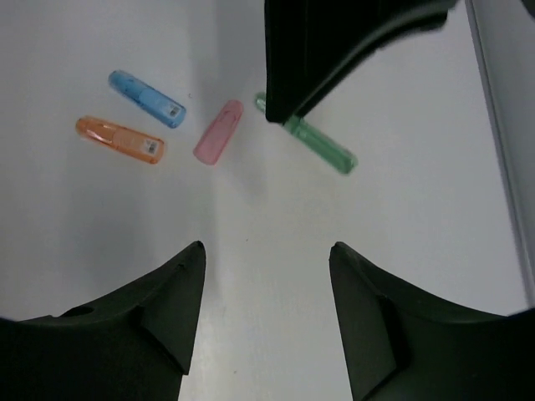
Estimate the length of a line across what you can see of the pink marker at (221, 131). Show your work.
Actual span ≈ 2.6 cm
Opposite edges: (210, 125), (230, 137)
Span in the image = √((230 - 210)² + (137 - 125)²) = 23 px
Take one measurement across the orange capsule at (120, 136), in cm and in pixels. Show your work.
Actual span ≈ 2.5 cm
Opposite edges: (115, 150), (124, 127)
Span in the image = √((124 - 115)² + (150 - 127)²) = 25 px
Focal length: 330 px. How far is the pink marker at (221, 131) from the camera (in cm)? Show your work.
Distance = focal length × actual span / span in the image = 330 × 2.6 / 23 = 37.3 cm
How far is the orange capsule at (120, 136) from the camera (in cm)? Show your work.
Distance = focal length × actual span / span in the image = 330 × 2.5 / 25 = 33.0 cm
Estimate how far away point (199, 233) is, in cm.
34.9
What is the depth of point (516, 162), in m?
0.57
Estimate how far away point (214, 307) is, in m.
0.34
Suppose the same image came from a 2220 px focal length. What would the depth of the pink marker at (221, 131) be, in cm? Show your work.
Distance = focal length × actual span / span in the image = 2220 × 2.6 / 23 = 251.0 cm
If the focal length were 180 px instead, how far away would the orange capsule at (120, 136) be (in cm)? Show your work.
Distance = focal length × actual span / span in the image = 180 × 2.5 / 25 = 18.0 cm
